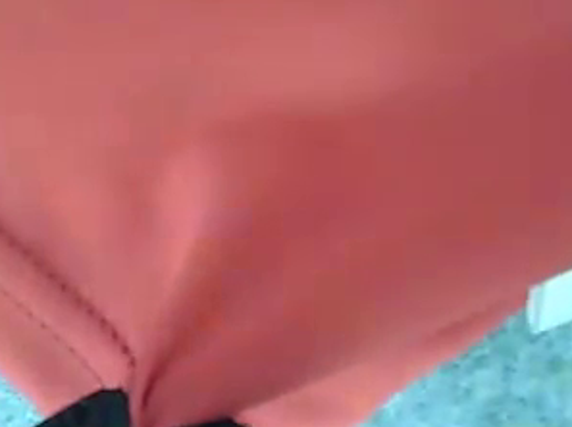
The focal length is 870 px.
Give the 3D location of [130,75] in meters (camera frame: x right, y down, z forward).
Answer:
(-0.021, -0.019, 0.118)

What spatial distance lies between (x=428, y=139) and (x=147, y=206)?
42mm

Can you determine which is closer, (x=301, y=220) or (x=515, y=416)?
(x=301, y=220)

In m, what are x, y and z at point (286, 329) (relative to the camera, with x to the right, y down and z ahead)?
(0.000, 0.018, 0.131)

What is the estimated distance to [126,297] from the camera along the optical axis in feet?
0.425

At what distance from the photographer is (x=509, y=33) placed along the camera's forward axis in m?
0.131

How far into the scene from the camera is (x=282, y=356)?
131 mm

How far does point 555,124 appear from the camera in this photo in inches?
5.28

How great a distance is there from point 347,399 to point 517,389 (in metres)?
0.037

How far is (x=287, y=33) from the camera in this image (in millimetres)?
122

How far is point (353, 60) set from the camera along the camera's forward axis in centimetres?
12.6

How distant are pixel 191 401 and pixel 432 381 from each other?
5.3 cm

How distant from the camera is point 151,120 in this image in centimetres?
12.1

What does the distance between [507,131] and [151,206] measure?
5.3 centimetres

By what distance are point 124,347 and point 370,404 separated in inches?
1.84

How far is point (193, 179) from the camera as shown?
0.412 feet

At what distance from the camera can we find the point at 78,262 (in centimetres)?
12.9

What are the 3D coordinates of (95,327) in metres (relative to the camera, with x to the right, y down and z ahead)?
(-0.030, 0.018, 0.132)

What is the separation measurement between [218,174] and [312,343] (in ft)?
0.098

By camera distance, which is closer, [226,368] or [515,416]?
[226,368]
